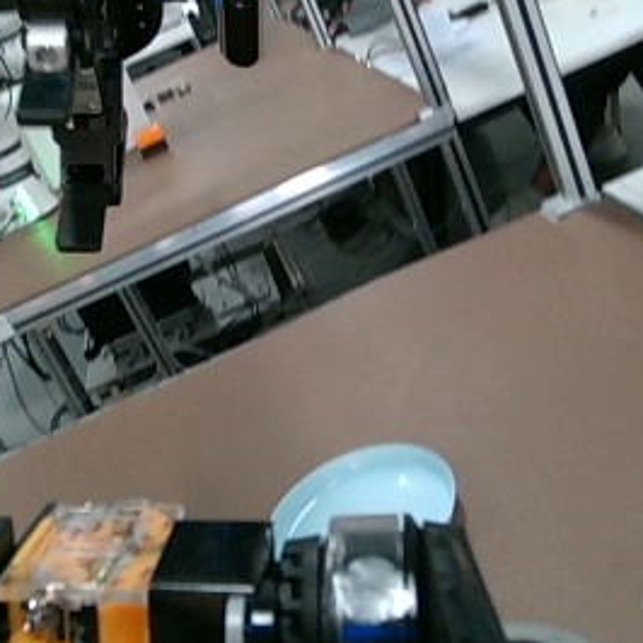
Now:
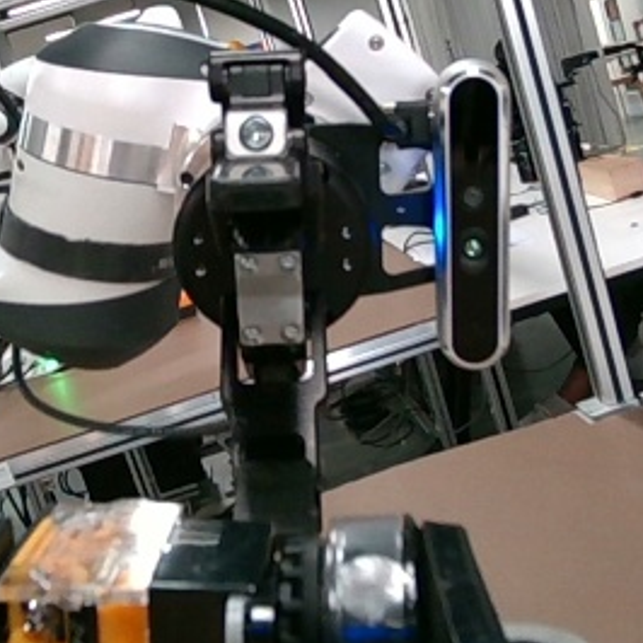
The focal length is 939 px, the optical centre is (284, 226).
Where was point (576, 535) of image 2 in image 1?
[545, 330]
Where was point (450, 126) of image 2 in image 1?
moved
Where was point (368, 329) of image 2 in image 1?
[340, 146]
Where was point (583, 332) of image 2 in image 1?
[543, 131]
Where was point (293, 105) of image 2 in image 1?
moved
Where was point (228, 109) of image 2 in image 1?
moved
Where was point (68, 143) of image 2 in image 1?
moved
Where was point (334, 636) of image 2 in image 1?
moved
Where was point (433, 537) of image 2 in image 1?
on the gripper
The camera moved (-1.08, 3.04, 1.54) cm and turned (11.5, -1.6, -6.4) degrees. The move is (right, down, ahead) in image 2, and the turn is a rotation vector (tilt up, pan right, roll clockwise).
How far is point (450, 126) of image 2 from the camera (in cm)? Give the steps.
Same point in image 1: it moved, so can't triangulate
Depth ~ 32.2 cm
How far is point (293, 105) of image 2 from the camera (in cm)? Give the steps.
Same point in image 1: it moved, so can't triangulate
Depth ~ 31.8 cm
